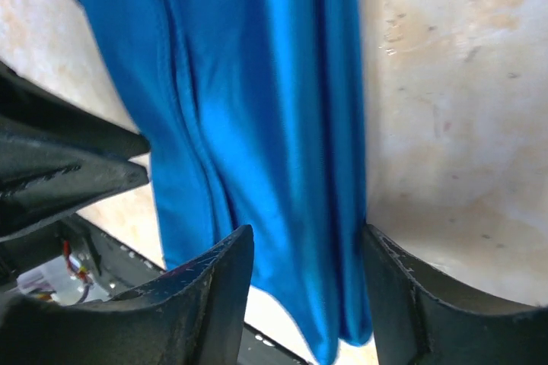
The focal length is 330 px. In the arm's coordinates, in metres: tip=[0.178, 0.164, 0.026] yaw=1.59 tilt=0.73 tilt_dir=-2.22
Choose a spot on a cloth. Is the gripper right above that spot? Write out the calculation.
Cloth: at (234, 70)
Where the gripper would land: (313, 226)
Gap right in the image ≈ -0.052 m
Gap up in the image ≈ 0.064 m
Image right, in the arm's axes = (cos(yaw), sin(yaw)) = (cos(1.59), sin(1.59)) = (-0.019, 1.000)
Image up, in the arm's axes = (-sin(yaw), cos(yaw)) = (-1.000, -0.019)
Move = gap right × image right + gap up × image up = -0.052 × (-0.019, 1.000) + 0.064 × (-1.000, -0.019) = (-0.063, -0.053) m
Goal = tip + move = (0.178, 0.164) + (-0.063, -0.053) = (0.115, 0.111) m
Length of the move = √((-0.063)² + (-0.053)²) = 0.082 m
Lined up (within 0.02 m)? 0.082 ≥ 0.02, so no
